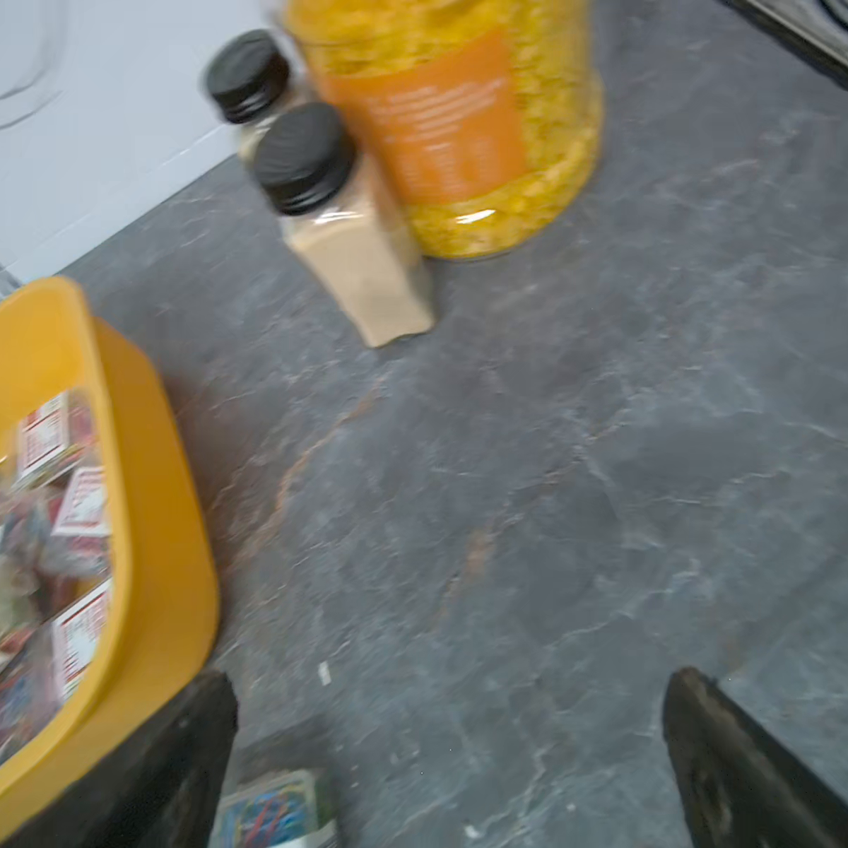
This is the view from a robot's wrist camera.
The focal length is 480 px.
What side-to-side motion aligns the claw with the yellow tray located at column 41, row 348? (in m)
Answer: 0.256 to the left
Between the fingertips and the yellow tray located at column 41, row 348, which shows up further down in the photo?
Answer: the fingertips
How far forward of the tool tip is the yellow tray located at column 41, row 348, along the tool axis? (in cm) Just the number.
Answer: 21.9
